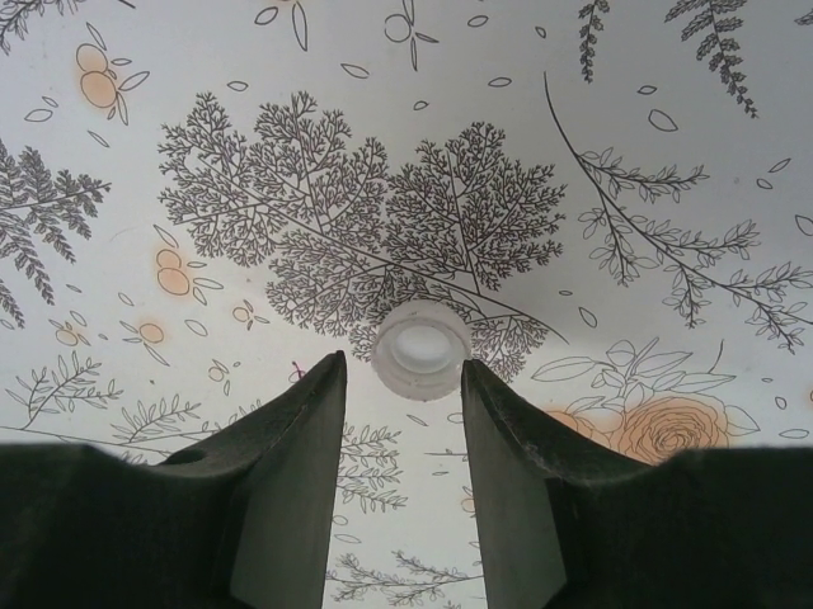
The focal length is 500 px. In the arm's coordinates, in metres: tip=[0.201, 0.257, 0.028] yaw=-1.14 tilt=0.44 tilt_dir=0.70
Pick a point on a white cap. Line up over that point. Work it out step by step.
White cap: pixel (422, 352)
Where the gripper would land: (409, 342)
Error right in the image ~ 0.005 m
Error up in the image ~ -0.004 m
Image right, in the arm's axes = (cos(yaw), sin(yaw)) = (cos(-1.14), sin(-1.14)) = (0.418, -0.909)
Image up, in the arm's axes = (-sin(yaw), cos(yaw)) = (0.909, 0.418)
Move = error right * image right + error up * image up = 0.005 * (0.418, -0.909) + (-0.004) * (0.909, 0.418) = (-0.002, -0.006) m
Target = tip + move = (0.201, 0.257) + (-0.002, -0.006) = (0.199, 0.251) m
Length of the move = sqrt((-0.002)**2 + (-0.006)**2) = 0.006 m
Lined up to begin with (within 0.02 m)? 0.006 < 0.02, so yes
